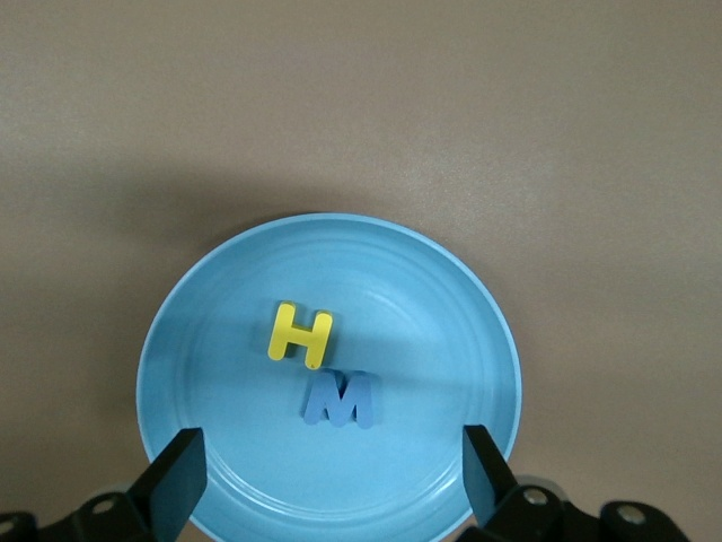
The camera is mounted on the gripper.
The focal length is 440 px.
the blue plate at pixel <452, 293> z distance from camera	9.0 inches.
depth at the spot at <650, 489>	10.5 inches.
the spot at <631, 32> camera depth	8.9 inches.
